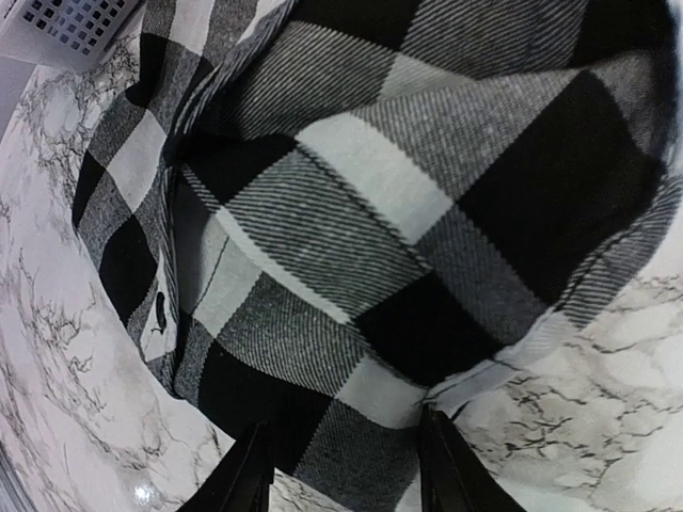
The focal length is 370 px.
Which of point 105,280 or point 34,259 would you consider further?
point 34,259

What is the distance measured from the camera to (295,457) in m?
0.102

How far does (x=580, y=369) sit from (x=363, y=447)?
8.1 cm

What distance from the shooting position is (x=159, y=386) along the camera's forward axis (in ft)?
0.554

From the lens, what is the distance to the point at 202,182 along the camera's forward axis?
79 millimetres

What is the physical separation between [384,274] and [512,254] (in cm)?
2.6

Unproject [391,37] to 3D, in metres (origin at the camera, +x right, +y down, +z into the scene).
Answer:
(0.013, -0.048, 0.071)

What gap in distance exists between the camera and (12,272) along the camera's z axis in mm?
264

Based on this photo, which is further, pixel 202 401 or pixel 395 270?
pixel 202 401

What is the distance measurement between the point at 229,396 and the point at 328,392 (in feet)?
0.107

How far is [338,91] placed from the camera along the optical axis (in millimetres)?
81

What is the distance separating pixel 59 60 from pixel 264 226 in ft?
0.994

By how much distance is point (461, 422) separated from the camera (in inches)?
4.64

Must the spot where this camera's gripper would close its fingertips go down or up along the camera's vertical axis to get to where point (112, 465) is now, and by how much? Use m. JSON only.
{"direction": "down", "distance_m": 0.082}

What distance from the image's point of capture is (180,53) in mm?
146

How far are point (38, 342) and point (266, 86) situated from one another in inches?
11.28

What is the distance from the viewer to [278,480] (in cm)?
13.8

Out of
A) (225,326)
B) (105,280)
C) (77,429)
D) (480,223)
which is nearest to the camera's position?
(480,223)

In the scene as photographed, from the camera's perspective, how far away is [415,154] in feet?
0.211

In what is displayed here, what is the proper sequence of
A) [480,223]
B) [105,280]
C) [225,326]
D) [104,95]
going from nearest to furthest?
[480,223] < [225,326] < [105,280] < [104,95]

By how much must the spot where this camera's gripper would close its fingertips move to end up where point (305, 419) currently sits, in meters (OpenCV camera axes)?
(-0.009, -0.004, 0.005)

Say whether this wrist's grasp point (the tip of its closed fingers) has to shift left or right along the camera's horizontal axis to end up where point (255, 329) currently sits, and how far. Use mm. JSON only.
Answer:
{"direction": "left", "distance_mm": 23}

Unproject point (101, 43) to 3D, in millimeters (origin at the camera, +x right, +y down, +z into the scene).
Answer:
(-204, -186, 243)

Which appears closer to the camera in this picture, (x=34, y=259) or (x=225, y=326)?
(x=225, y=326)

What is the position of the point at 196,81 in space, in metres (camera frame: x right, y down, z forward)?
(-0.056, -0.071, 0.134)

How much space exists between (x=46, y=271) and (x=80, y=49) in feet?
0.618

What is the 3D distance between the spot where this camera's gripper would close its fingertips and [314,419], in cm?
0.9
